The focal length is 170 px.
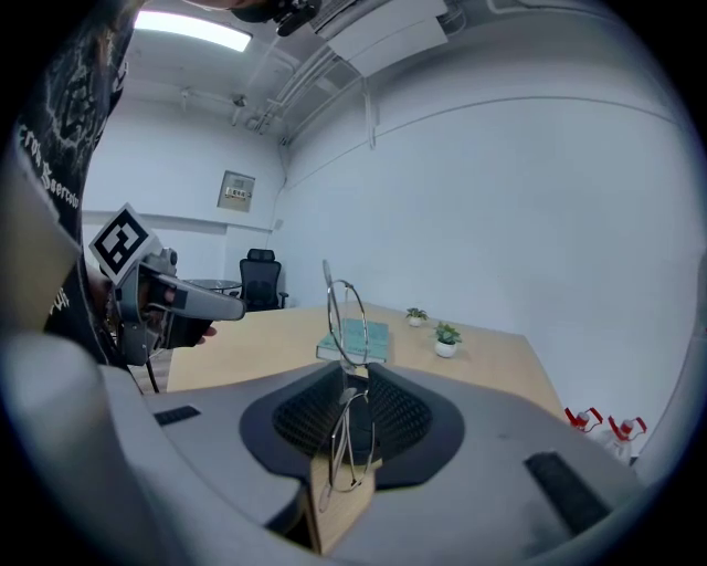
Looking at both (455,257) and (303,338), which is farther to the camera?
(455,257)

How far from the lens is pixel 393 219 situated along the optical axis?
1062 mm

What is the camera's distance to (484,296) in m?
0.702

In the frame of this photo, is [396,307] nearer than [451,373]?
No

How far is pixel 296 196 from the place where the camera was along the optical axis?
6.550 ft

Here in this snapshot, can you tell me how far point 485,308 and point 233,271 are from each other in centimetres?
271.3

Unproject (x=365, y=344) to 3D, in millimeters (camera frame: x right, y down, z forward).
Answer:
(27, 172, 412)

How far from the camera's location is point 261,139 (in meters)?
1.919

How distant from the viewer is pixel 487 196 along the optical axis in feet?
2.213

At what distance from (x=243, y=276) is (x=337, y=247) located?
1.276m

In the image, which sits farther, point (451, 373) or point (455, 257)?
point (455, 257)

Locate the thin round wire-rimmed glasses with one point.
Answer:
(346, 321)

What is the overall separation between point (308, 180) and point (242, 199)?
1.032 meters

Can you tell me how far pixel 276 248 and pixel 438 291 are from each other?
2223 millimetres

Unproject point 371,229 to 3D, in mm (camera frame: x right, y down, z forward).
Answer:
(126, -358, 1184)

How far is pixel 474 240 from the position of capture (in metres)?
0.737

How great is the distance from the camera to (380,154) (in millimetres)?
1129

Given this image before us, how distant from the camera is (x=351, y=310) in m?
0.910
